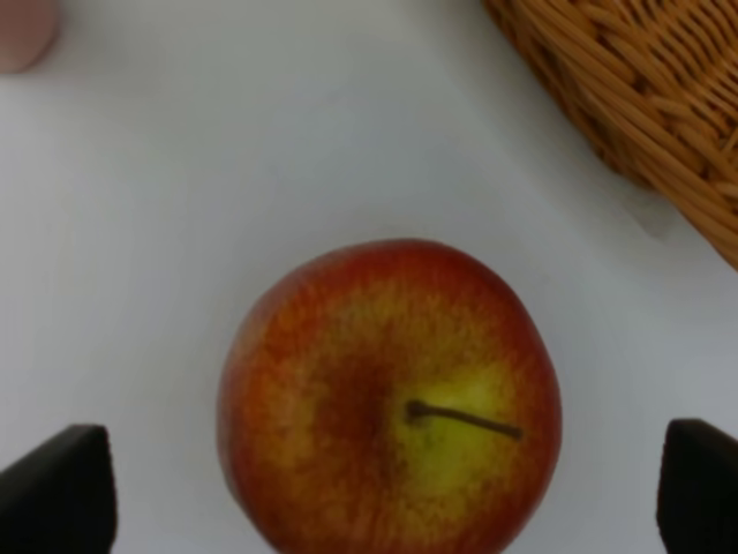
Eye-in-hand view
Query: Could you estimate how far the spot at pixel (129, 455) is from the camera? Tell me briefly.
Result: I'd say 18.9 centimeters.
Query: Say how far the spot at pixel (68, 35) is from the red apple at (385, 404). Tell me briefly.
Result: They're about 13.2 centimeters apart.
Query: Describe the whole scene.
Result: A red and yellow apple with a dark stem sits on a plain white surface, between two dark gripper fingers at the edges of the view. Part of a brown woven basket shows at the upper right. A small piece of a pinkish object is visible in the upper left corner.
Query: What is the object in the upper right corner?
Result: A brown woven wicker basket
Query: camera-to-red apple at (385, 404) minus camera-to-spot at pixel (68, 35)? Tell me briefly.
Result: Around -4.7 centimeters, I think.
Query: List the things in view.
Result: Apple, wicker basket, part of a pinkish object, two dark gripper fingers, white surface
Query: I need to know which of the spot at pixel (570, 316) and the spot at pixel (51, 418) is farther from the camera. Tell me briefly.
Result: That would be the spot at pixel (570, 316).
